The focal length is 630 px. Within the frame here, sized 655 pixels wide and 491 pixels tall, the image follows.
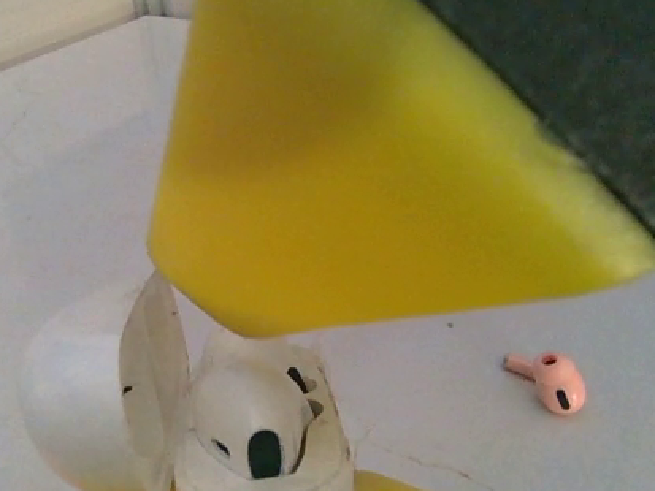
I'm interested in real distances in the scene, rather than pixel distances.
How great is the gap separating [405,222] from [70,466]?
4.5cm

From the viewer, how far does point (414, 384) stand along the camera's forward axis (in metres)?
0.235

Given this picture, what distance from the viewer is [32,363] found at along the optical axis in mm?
65

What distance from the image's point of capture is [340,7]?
0.037 meters

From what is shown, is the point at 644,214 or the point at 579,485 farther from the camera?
the point at 579,485

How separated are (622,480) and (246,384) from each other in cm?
18.0

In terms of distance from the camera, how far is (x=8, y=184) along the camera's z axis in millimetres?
373

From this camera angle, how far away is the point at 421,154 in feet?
0.130

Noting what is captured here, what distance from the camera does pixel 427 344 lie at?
25.3 centimetres

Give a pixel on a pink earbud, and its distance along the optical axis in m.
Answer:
[549,380], 0.220 m

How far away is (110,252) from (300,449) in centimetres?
26.7

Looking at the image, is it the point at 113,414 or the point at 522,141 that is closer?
the point at 522,141

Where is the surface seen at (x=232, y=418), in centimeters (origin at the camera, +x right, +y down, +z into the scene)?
(-1.0, 1.8, 6.3)

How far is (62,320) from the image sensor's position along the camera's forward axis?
6.9 cm

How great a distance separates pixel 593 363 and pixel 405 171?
231mm

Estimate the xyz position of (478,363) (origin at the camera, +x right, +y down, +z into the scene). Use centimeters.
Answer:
(5.7, 4.6, 24.5)

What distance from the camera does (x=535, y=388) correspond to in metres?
0.234
